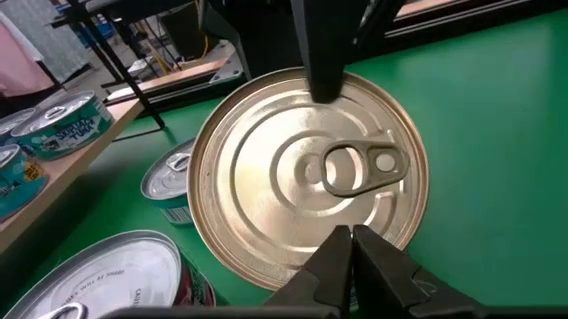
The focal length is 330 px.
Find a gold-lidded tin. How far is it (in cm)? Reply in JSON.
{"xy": [270, 201], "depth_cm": 13.0}
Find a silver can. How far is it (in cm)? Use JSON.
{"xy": [130, 271], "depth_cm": 14.5}
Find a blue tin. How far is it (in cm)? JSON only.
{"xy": [23, 175], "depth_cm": 26.9}
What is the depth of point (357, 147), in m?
0.13
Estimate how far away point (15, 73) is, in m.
4.14
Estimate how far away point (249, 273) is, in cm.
12.0
